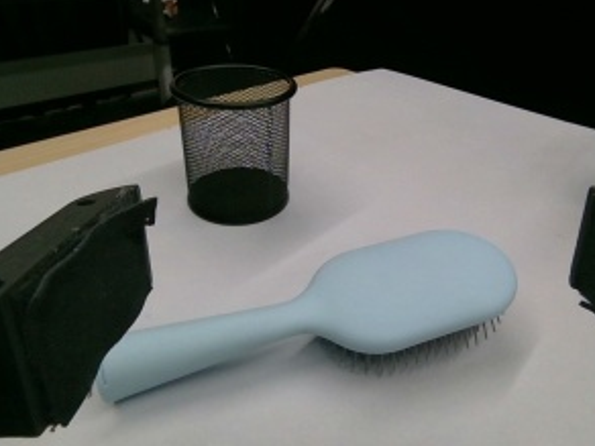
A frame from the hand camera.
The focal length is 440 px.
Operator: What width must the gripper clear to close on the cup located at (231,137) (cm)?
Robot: It measures about 7.4cm.
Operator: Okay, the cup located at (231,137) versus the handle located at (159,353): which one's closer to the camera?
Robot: The handle sits closer.
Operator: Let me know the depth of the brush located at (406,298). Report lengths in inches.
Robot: 9.2in from the camera.
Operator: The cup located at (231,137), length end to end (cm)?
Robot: close to 12.9cm
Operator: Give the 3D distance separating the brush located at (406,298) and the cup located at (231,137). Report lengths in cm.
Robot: 15.9cm or so.
